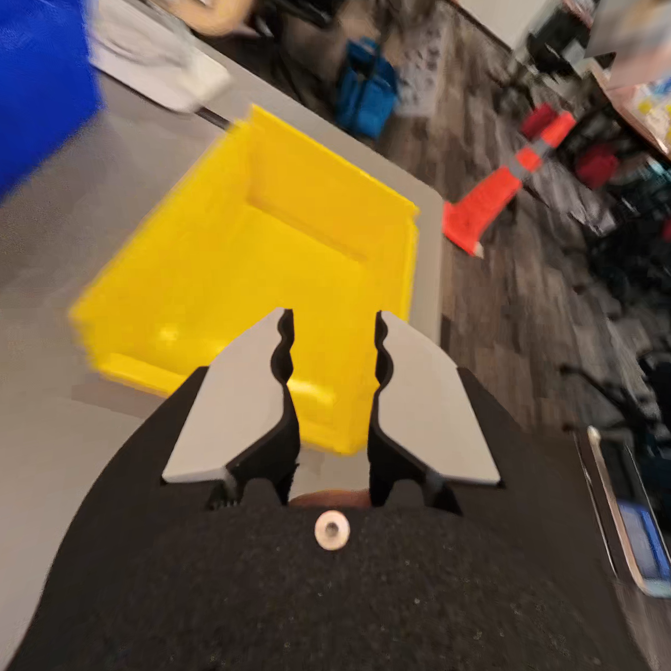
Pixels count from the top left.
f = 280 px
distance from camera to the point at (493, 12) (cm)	410.4
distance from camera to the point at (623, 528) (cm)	82.9
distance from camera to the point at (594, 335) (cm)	202.3
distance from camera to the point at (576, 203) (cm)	305.0
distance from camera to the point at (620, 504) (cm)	89.3
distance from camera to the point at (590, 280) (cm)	239.3
